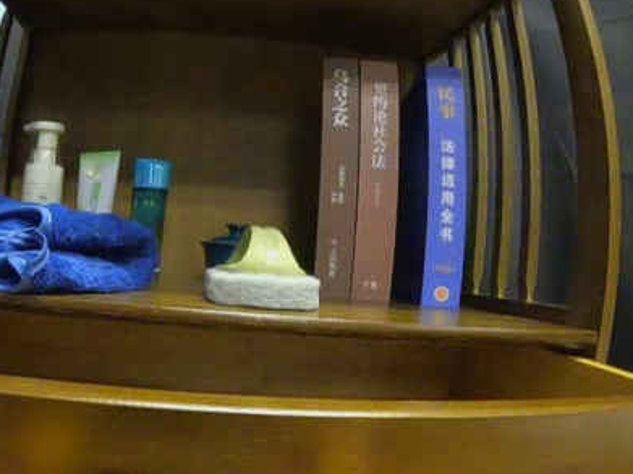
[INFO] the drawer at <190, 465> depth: 4.9 inches.
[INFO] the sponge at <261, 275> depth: 13.0 inches.
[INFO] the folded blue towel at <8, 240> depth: 11.2 inches.
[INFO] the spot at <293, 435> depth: 5.1 inches.
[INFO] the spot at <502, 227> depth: 19.3 inches.
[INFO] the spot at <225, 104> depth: 25.6 inches.
